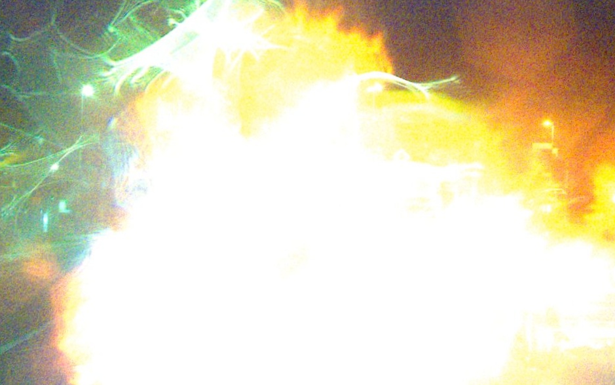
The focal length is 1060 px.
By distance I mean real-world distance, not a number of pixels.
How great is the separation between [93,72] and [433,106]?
35.9 m

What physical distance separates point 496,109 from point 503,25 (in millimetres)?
3687

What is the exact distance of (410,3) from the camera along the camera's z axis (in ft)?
162

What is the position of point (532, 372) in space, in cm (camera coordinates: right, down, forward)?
(212, 161, 988)

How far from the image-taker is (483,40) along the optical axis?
49.3 m

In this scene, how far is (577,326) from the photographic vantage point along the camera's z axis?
9.64 meters

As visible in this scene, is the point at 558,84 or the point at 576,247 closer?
the point at 576,247

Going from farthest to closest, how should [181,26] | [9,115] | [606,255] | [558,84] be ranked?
1. [9,115]
2. [558,84]
3. [181,26]
4. [606,255]

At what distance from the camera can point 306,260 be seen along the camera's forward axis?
563cm

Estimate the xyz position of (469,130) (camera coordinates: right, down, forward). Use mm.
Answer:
(7668, -2761, 49636)

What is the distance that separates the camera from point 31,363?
1040cm

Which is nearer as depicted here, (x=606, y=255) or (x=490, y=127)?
(x=606, y=255)

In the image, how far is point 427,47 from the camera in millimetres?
49525

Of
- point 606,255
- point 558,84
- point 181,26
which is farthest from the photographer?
point 558,84

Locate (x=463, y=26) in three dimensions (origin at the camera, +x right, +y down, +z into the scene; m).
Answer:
(7.28, -7.37, 49.28)

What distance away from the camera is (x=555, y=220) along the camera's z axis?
9755 mm

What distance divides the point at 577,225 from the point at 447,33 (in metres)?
40.5

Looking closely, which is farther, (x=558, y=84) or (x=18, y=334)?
(x=558, y=84)

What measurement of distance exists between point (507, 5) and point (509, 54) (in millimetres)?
2112

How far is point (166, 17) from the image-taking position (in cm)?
2349

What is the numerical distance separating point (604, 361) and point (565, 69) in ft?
130

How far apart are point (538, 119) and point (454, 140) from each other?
4379 mm

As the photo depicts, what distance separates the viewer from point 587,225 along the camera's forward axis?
31.8ft
